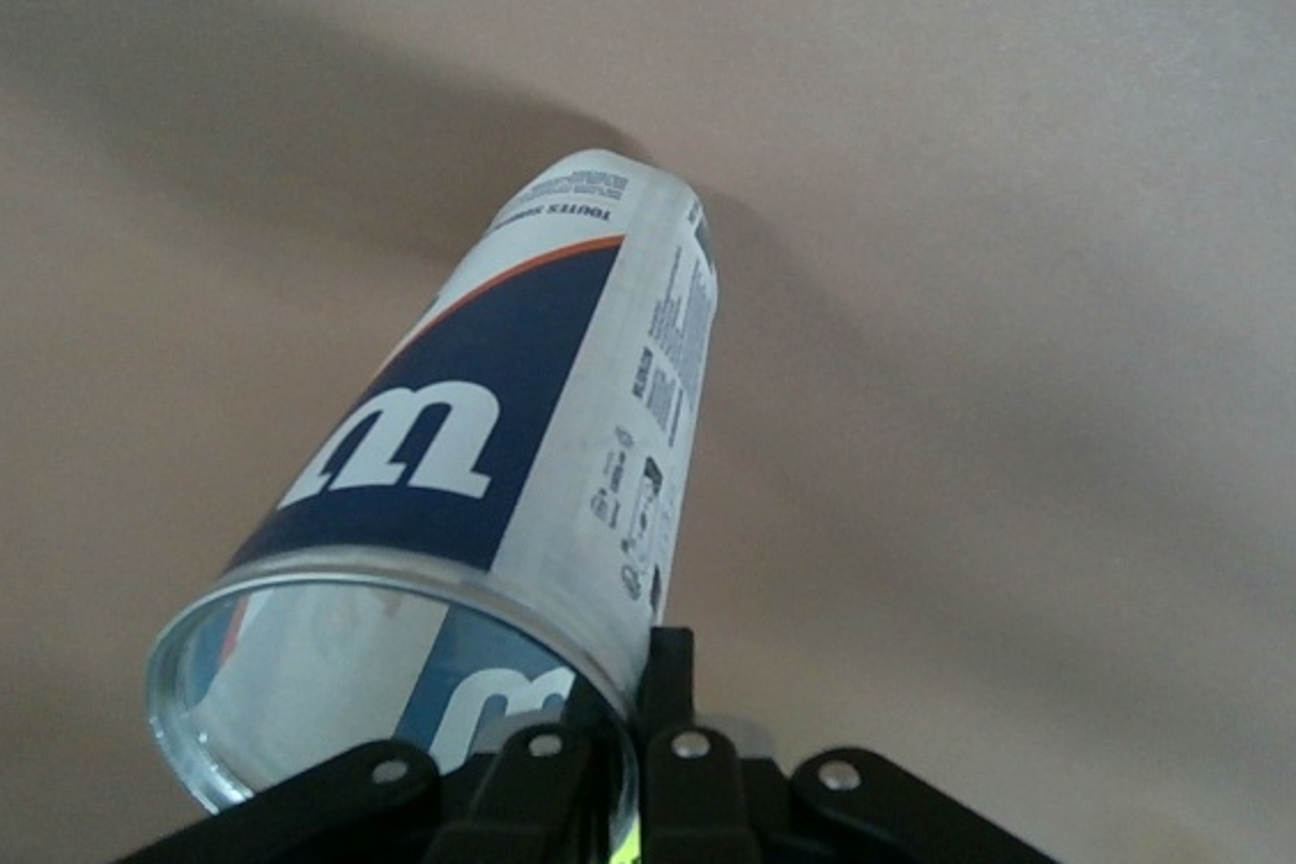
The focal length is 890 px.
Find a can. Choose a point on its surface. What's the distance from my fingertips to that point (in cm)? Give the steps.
Where the fingertips would meet: pixel (640, 714), depth ≈ 16.4 cm
Can: pixel (463, 564), depth ≈ 12.1 cm
Forward = object depth - fingertip depth = 12.1 - 16.4 = -4.3 cm
Right of the fingertips ≈ -2.1 cm
Down from the fingertips ≈ -3.7 cm
Distance = sqrt(forward^2 + right^2 + down^2) = sqrt((-4.3)^2 + (-2.1)^2 + (-3.7)^2) = 6.0 cm
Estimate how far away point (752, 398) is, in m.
0.38
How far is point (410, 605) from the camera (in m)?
0.18
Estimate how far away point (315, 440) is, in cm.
38.5
